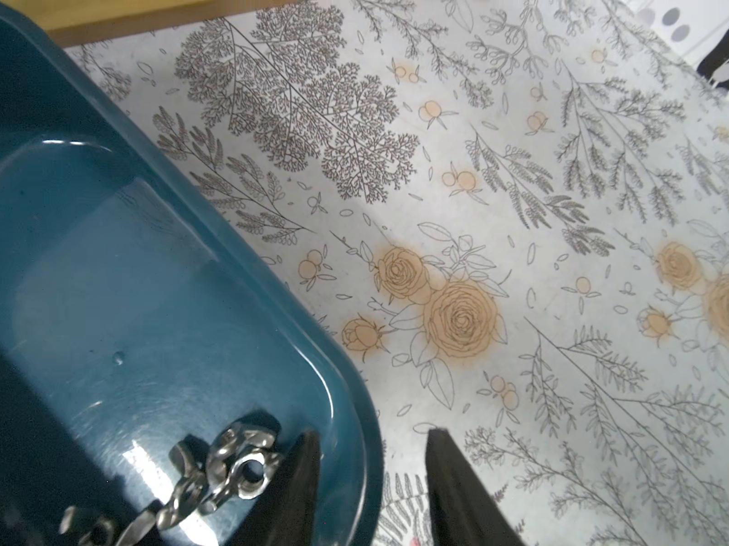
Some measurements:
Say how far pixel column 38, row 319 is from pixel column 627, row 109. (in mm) 353 mm
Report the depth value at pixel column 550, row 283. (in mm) 174 mm
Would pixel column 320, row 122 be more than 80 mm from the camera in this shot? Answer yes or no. Yes
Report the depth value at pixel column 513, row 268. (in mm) 175 mm
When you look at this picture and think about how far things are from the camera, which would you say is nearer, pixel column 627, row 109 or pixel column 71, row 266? Pixel column 71, row 266
